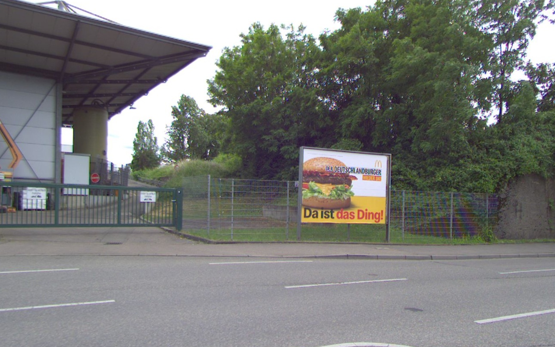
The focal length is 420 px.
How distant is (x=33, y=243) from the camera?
478 inches

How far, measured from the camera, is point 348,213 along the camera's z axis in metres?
15.9

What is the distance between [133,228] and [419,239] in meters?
11.5

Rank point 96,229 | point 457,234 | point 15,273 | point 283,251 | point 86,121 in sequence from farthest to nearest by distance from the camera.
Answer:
point 86,121, point 457,234, point 96,229, point 283,251, point 15,273

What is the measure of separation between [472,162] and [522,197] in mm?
2820

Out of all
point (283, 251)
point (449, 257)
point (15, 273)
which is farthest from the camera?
point (449, 257)

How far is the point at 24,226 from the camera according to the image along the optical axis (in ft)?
51.3

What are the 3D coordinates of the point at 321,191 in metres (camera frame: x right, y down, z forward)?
(1.60, 0.66, 15.54)

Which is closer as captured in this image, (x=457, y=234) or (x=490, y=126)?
(x=457, y=234)

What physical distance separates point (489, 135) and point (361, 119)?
7.39m

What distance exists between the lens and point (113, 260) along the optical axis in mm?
9935

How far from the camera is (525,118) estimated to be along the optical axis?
2123 cm

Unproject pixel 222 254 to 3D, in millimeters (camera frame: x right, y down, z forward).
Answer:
(-1539, 2183, 11728)

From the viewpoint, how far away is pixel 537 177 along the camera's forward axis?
20.3 meters

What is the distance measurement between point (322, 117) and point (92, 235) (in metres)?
14.6

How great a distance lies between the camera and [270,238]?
48.5ft

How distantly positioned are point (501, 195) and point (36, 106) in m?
26.5

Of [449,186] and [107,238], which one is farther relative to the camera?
[449,186]

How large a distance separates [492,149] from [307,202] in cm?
998

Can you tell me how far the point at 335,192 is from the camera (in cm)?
1581

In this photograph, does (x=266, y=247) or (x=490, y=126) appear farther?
(x=490, y=126)

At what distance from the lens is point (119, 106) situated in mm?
40503

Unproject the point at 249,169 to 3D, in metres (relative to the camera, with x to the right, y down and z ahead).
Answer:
(-2.02, -0.25, 30.49)
